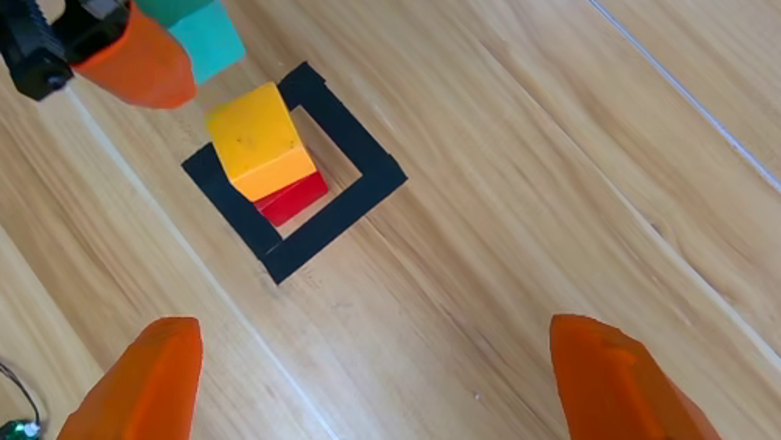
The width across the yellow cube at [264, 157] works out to 1.6 inches.
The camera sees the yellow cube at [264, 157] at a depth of 11.7 inches.
